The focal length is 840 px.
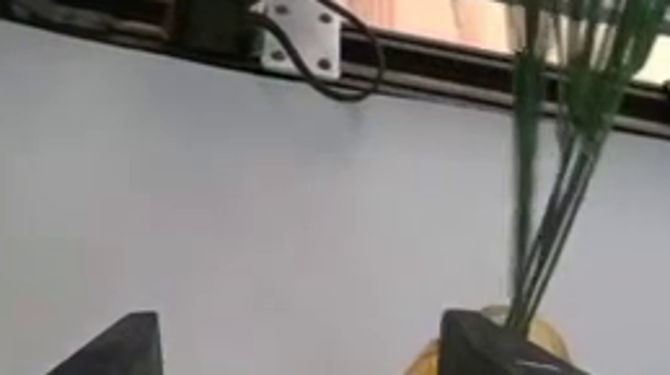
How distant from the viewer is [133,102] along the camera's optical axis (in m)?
0.50

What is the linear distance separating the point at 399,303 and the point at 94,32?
263mm

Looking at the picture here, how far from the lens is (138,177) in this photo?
45.6cm

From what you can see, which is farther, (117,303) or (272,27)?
(272,27)

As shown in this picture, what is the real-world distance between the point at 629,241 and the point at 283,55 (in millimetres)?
240

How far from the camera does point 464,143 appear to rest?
1.803ft

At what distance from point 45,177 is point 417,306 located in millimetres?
209

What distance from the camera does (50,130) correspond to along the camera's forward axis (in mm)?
462

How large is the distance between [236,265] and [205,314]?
0.04 meters

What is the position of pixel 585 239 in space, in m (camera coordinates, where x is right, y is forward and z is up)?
(0.144, 0.514, -0.031)

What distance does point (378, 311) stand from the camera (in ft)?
1.42

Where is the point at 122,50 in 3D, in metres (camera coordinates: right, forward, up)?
(-0.138, 0.530, 0.088)

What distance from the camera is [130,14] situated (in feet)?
1.82

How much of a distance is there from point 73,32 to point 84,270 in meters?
0.20

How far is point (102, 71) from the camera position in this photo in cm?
51.1

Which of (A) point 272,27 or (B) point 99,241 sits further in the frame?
(A) point 272,27

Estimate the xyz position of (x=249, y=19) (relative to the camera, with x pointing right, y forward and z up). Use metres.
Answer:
(-0.056, 0.526, 0.105)

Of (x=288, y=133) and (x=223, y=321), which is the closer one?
(x=223, y=321)

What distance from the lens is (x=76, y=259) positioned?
40.4 cm

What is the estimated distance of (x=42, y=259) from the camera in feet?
1.31

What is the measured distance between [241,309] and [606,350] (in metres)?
0.19
